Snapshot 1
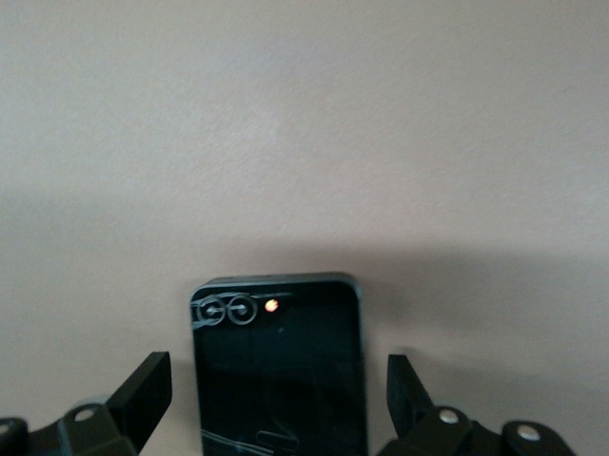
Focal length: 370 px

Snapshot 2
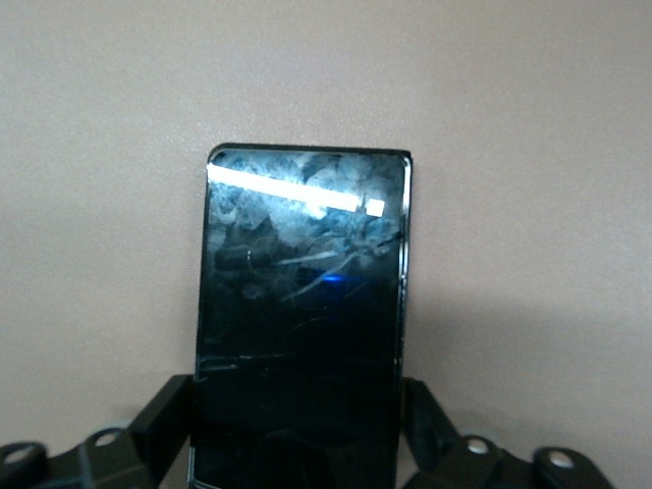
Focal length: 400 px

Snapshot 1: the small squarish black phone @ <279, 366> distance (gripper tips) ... 1.2 cm
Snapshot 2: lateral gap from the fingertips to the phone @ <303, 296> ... Right 0.2 cm
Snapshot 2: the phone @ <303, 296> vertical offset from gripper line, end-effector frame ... Up 4.6 cm
